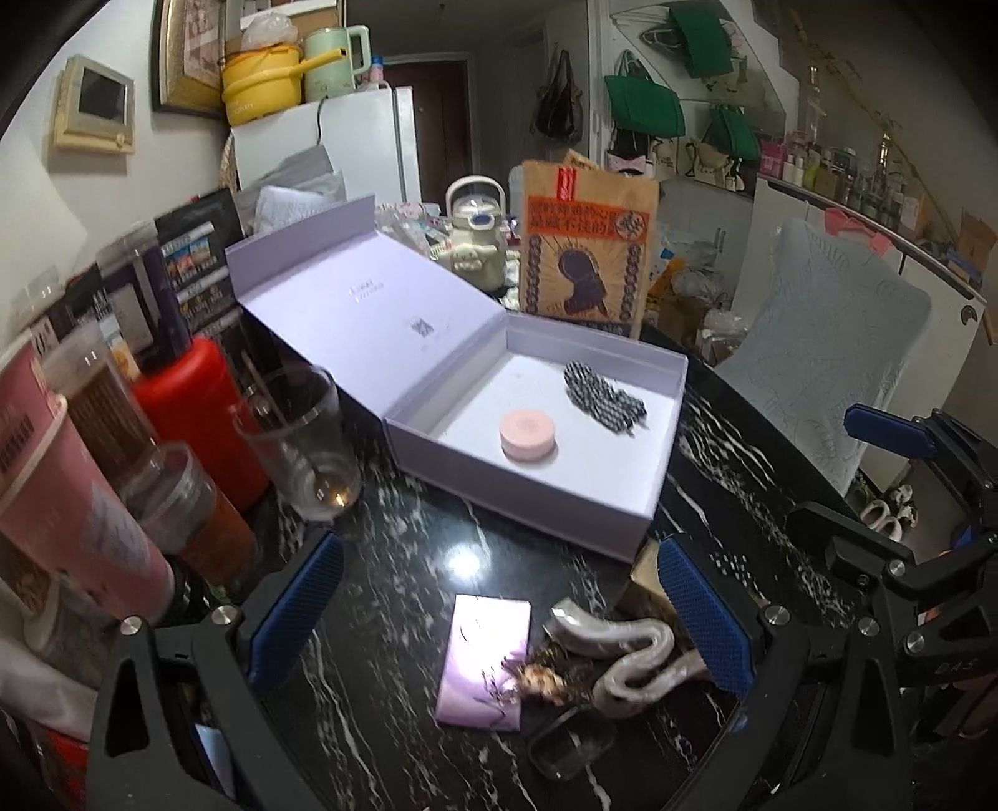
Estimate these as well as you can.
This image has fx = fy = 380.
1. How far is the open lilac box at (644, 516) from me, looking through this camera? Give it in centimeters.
Approx. 23.1 cm
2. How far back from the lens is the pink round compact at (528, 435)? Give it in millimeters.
Approx. 337 mm
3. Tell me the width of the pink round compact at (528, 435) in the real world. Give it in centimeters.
Approx. 4.9 cm
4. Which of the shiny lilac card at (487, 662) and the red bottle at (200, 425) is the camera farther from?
The red bottle
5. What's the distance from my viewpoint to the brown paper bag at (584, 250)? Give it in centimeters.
Approx. 39.2 cm
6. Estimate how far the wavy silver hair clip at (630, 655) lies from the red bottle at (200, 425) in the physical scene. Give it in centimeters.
Approx. 34.5 cm
